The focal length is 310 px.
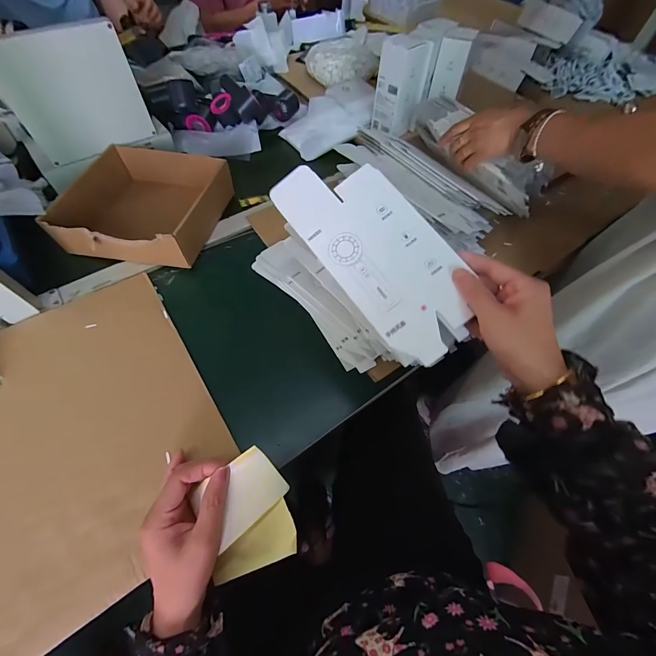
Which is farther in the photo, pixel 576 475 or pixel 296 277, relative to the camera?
pixel 296 277

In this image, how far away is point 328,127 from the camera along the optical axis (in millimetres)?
747

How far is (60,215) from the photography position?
518 mm

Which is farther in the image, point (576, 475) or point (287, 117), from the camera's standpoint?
point (287, 117)

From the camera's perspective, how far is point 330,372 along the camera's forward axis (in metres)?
0.605

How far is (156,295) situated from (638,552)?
64.8 cm

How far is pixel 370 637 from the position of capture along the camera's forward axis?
243mm

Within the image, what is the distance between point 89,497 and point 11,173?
55.2 cm

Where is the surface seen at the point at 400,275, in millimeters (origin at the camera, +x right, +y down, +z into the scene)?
(80, -59, 347)

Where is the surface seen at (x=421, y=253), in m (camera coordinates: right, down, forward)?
(0.104, -0.082, 0.347)

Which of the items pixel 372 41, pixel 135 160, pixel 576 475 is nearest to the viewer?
pixel 576 475

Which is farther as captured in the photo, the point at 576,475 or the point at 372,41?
the point at 372,41

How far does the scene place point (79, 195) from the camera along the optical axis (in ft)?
1.802

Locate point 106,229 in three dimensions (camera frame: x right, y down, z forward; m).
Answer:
(-0.453, -0.201, 0.637)

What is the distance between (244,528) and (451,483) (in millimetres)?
962

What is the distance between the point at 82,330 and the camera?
1.533 feet

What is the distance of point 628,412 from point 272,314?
63.7 cm

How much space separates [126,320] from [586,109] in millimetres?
1295

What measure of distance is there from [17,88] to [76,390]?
495 millimetres

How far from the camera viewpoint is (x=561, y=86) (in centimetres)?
90.7

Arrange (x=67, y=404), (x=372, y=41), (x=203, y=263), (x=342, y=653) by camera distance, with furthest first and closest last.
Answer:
(x=372, y=41) > (x=203, y=263) > (x=67, y=404) > (x=342, y=653)

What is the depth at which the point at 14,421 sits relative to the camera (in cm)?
40.4

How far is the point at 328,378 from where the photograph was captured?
0.603m
